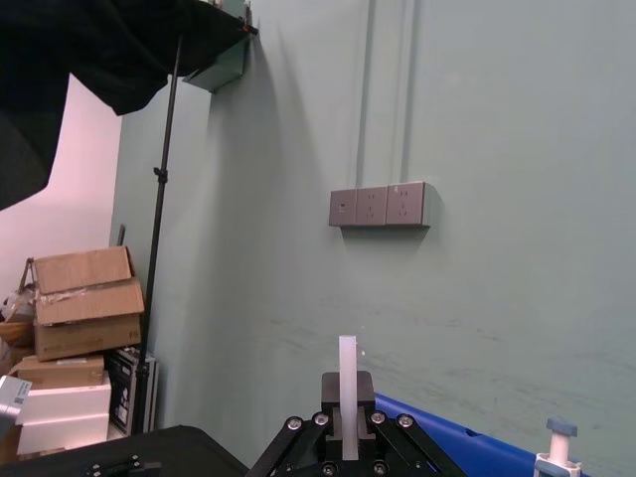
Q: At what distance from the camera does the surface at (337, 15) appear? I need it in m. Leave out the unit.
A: 1.036
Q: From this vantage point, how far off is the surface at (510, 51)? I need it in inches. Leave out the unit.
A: 27.5
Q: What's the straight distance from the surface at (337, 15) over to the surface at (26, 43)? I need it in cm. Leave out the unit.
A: 82.2
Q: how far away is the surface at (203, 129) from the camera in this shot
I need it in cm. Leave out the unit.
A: 156.4
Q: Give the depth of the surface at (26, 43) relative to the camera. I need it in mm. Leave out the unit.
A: 1020
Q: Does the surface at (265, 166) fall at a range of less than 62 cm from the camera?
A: Nope.
